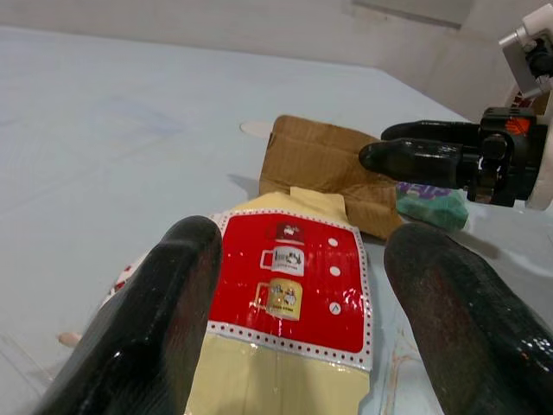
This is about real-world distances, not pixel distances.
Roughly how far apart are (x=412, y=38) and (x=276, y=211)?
31.97 inches

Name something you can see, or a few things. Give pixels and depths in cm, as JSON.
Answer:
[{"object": "green wrapper", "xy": [433, 205], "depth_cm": 28.4}]

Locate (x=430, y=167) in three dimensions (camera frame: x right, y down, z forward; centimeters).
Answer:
(9.8, -2.5, 22.7)

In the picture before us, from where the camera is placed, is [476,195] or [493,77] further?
[493,77]

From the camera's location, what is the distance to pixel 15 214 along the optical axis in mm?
208

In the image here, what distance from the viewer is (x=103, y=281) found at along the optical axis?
178 millimetres

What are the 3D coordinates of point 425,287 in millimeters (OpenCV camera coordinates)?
(33, 18, 79)

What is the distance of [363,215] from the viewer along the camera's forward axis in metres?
0.25

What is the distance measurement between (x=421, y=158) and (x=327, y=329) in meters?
0.13

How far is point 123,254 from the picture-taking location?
19.6cm

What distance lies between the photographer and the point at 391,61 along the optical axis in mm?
854

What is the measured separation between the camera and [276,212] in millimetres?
212

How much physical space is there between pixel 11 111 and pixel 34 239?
200 millimetres

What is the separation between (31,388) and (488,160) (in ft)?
0.84

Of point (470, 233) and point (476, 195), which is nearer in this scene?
point (476, 195)

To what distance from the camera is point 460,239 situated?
264 mm

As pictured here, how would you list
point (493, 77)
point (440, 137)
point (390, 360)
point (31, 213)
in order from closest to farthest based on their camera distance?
1. point (390, 360)
2. point (31, 213)
3. point (440, 137)
4. point (493, 77)

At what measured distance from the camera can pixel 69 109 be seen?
34.8 centimetres
